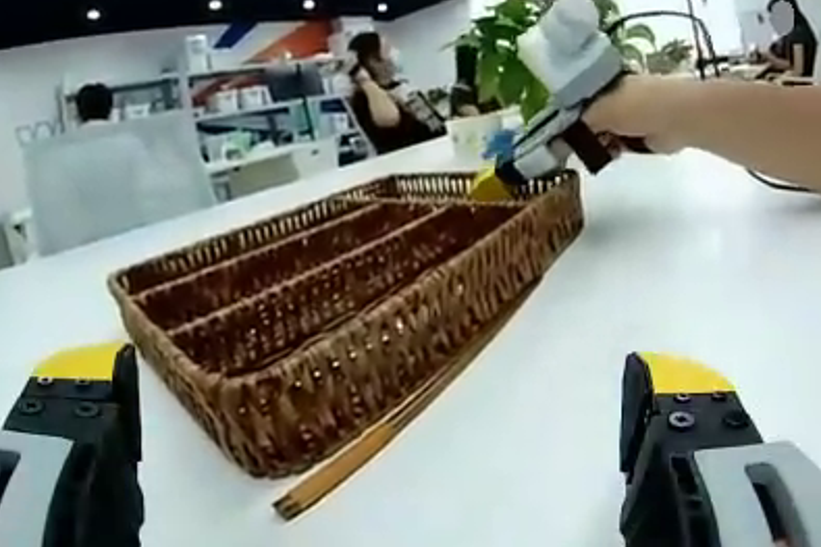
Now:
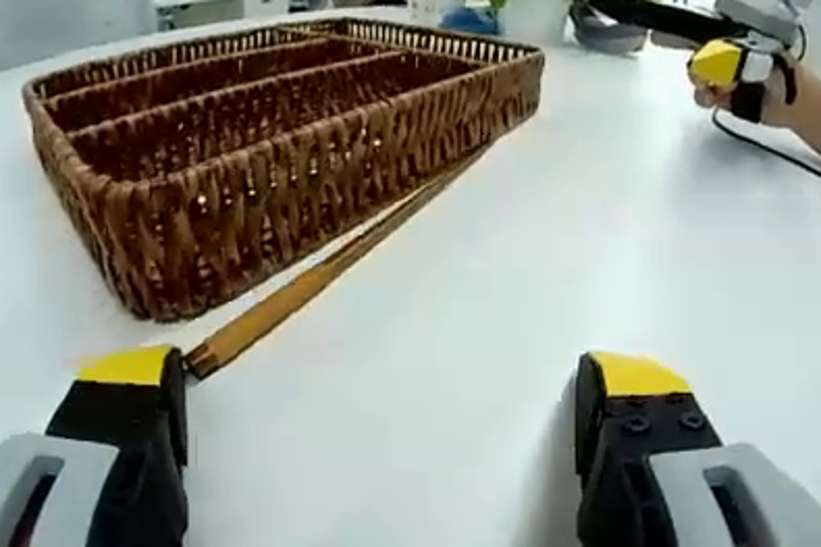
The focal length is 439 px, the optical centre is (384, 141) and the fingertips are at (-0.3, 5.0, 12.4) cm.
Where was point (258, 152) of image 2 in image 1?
[338, 340]
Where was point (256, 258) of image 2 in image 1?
[349, 420]
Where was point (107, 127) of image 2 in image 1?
[200, 324]
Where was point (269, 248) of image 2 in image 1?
[358, 410]
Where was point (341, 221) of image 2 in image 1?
[418, 378]
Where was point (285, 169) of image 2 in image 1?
[363, 348]
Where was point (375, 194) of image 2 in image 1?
[443, 349]
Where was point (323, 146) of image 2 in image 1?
[391, 323]
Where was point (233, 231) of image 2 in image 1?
[327, 403]
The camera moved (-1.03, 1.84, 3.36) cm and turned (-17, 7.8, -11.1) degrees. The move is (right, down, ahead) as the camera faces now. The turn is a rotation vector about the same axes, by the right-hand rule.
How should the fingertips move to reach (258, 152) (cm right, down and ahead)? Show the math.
In image 1: (338, 340)
Lens distortion: too large to triangulate
Estimated depth ~ 14.0 cm
Right of the camera = (x - centre x) * depth / focal length = (258 - 384) * 14.0 / 439 = -4.0 cm
Down from the camera = (y - centre y) * depth / focal length = (152 - 141) * 14.0 / 439 = 0.4 cm
Offset = (right, down, depth) - fingertips = (-4.0, 0.4, 14.0) - (-0.3, 5.0, 12.4) = (-3.7, -4.6, 1.6) cm
Between the fingers? no
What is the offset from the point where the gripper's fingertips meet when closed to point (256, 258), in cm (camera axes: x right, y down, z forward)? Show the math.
In image 1: (349, 420)
Lens distortion: too large to triangulate
Estimated depth ~ 15.0 cm
Right of the camera ~ -4.6 cm
Down from the camera ~ 4.2 cm
Offset = (right, down, depth) - fingertips = (-4.6, 4.2, 15.0) - (-0.3, 5.0, 12.4) = (-4.3, -0.8, 2.6) cm
Between the fingers? no
